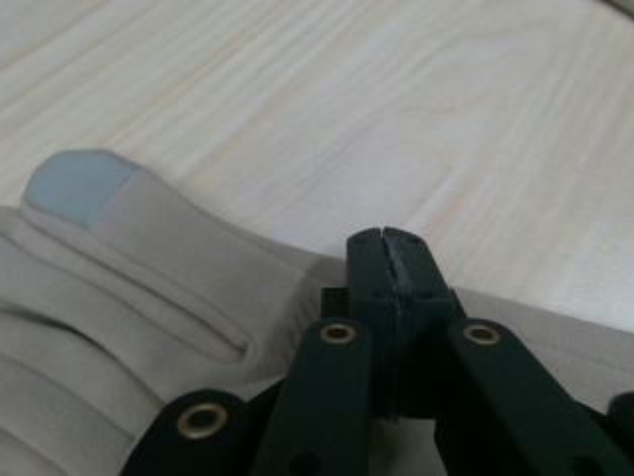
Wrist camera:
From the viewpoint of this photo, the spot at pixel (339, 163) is 13.0 cm away.
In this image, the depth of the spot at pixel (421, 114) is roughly 13.6 cm.
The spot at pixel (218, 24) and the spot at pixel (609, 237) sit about 14.4 cm from each other.
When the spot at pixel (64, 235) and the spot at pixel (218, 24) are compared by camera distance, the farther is the spot at pixel (218, 24).
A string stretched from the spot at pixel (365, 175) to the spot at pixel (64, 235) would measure 7.9 cm.
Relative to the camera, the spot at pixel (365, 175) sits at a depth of 12.8 cm.
